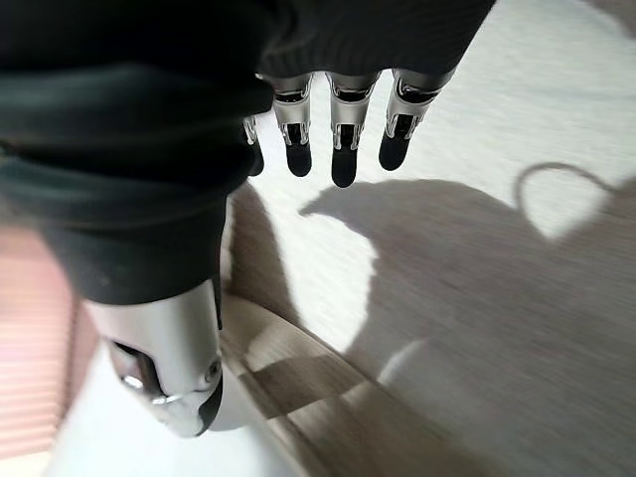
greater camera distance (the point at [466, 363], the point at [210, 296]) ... the point at [466, 363]
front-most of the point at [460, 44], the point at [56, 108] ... the point at [56, 108]
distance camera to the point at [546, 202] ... 7.8in
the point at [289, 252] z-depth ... 11.4in
